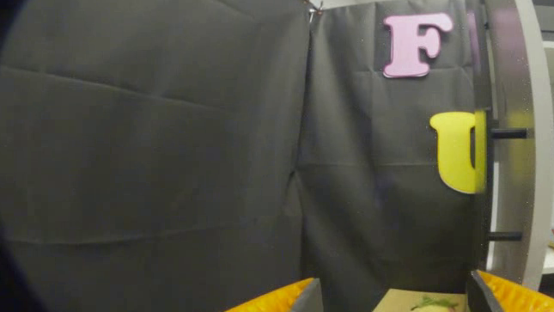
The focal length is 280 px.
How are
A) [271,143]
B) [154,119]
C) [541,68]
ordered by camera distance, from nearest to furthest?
1. [541,68]
2. [154,119]
3. [271,143]

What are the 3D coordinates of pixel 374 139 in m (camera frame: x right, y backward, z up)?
(0.378, -1.024, 0.073)

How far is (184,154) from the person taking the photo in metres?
0.833

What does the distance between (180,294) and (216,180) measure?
44.3cm

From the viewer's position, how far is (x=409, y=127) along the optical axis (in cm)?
94.8

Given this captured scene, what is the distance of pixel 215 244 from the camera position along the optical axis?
0.867 metres

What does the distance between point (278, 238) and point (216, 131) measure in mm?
512

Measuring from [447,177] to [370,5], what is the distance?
1.008 m

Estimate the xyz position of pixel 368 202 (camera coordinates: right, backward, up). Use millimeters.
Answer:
(349, -1013, -209)

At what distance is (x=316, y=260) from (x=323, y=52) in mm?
1076

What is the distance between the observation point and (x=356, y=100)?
1085 millimetres

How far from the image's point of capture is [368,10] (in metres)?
1.117

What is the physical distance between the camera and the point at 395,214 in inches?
37.58

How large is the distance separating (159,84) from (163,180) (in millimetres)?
310

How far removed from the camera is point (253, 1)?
3.350ft

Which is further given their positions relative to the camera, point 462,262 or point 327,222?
point 327,222

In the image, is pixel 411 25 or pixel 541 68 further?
pixel 411 25

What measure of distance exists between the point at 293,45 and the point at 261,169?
658mm

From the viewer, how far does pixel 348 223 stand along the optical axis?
3.458ft

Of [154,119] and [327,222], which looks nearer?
[154,119]

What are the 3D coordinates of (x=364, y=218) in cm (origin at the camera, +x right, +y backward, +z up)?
(33.2, -101.9, -28.6)

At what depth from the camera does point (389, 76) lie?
1.018 m

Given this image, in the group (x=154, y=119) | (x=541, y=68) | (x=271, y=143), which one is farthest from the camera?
(x=271, y=143)
